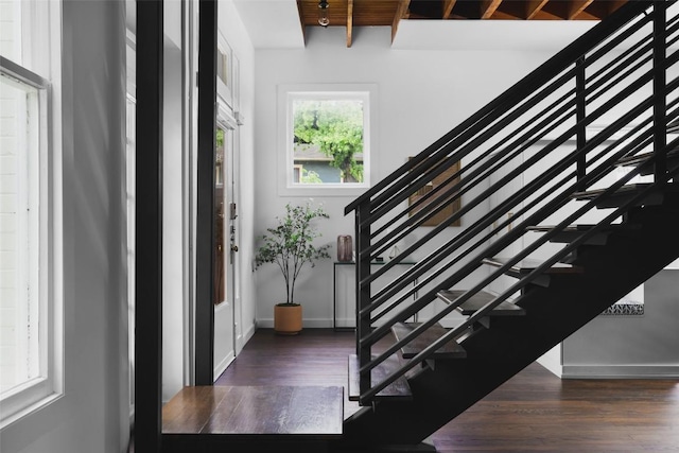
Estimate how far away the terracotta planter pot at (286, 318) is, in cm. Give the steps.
Edge pixels: (287, 303), (287, 334)
Actual size ≈ 30.9 cm
Apparent size = 334 - 303 = 31 px
Focal length ≈ 590 px
Depth = focal length * actual size / apparent size = 590 * 30.9 / 31 = 588.1 cm
